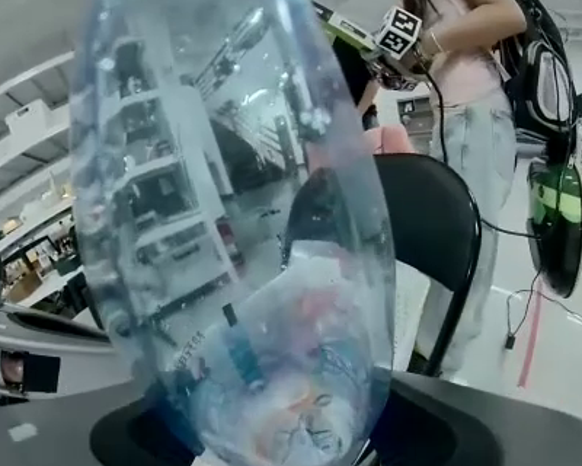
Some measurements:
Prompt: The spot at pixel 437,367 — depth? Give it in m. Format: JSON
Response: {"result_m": 0.263}

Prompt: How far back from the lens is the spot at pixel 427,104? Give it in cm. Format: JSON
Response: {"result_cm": 302.2}

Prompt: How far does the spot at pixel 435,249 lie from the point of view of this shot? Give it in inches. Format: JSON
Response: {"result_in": 11.7}

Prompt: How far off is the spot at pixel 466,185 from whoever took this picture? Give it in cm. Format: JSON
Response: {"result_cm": 27.3}

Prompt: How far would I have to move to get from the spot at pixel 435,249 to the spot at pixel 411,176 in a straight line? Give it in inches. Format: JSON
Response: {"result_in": 5.0}

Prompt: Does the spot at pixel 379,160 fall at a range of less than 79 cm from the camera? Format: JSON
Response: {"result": true}

